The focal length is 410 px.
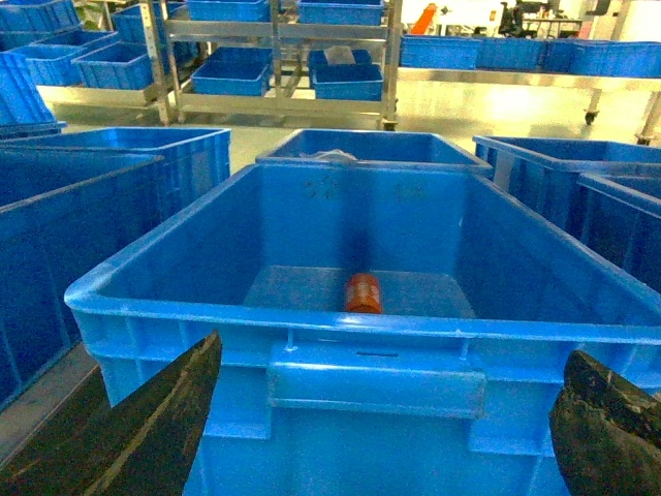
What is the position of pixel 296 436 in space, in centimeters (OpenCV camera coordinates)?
(-2.2, 9.7, 22.1)

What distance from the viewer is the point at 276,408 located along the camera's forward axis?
0.700 feet

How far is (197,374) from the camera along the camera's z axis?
0.089 metres

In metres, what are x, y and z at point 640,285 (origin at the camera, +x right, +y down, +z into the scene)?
(0.184, 0.018, 0.251)

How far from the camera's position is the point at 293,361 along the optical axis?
190 mm

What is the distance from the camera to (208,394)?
95mm

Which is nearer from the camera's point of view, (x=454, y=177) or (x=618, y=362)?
(x=618, y=362)

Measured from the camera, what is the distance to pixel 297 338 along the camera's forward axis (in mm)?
195

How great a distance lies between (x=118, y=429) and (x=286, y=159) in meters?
0.553

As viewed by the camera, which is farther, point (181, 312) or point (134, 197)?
point (134, 197)

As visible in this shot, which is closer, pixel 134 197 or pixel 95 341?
pixel 95 341

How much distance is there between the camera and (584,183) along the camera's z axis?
59.0 centimetres

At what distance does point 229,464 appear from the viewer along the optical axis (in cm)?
23.3

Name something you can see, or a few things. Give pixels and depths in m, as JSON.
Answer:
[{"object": "orange cap", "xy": [363, 292], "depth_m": 0.469}]

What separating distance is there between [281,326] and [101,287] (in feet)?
0.348

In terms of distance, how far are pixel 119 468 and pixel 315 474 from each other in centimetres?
19.3

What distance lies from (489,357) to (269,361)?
0.343 feet

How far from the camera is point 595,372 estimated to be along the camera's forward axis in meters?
0.087
